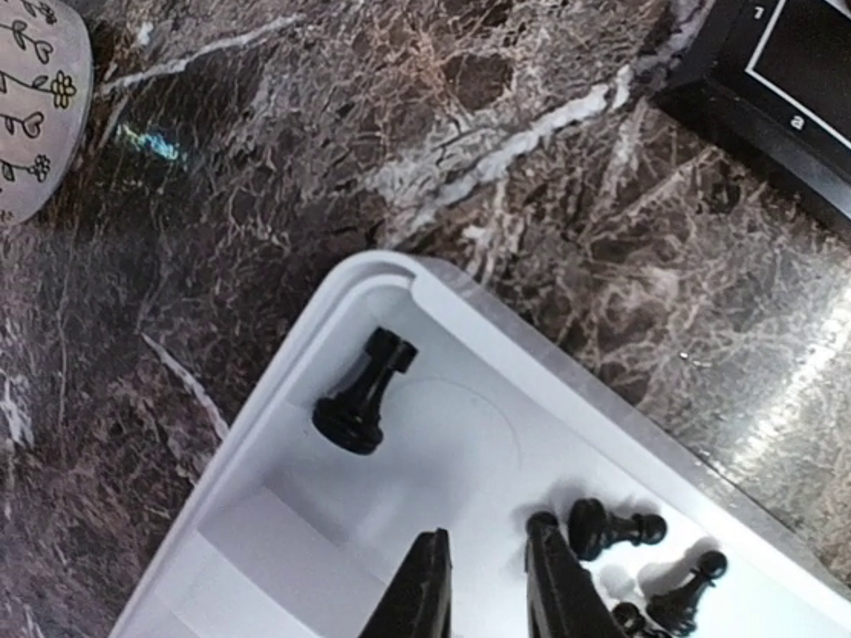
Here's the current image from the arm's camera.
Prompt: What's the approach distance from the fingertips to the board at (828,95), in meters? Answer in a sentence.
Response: The approach depth from the fingertips to the board at (828,95) is about 0.046 m.

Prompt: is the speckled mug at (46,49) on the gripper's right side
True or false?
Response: False.

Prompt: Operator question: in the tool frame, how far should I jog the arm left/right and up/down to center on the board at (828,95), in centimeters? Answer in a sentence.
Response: The in-plane displacement from the gripper axis to the board at (828,95) amounts to 8.0 cm to the right and 8.4 cm up.

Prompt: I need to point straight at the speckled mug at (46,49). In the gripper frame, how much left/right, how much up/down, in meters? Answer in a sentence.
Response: In the tool frame, pointing the fingers straight at the speckled mug at (46,49) calls for a shift of 0.136 m to the left and 0.104 m up.

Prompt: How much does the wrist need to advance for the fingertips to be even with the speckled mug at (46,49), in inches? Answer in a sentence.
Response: The fingertips would draw even with the speckled mug at (46,49) after a forward move of 2.7 in.

